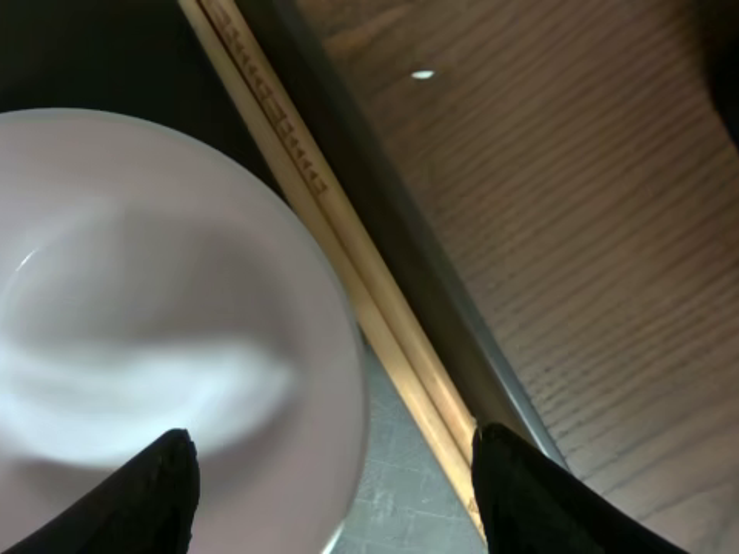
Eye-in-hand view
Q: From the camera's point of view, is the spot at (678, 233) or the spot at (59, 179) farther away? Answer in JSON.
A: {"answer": "spot at (678, 233)"}
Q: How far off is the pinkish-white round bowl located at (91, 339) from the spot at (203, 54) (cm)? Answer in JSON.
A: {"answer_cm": 8.6}
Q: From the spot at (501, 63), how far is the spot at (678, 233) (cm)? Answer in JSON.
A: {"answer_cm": 7.5}
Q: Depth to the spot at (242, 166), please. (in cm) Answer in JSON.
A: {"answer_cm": 14.0}
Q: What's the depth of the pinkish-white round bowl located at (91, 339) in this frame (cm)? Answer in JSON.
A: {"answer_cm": 13.4}
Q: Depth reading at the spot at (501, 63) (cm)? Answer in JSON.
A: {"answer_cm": 15.0}
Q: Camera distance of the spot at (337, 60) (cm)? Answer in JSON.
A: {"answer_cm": 14.4}
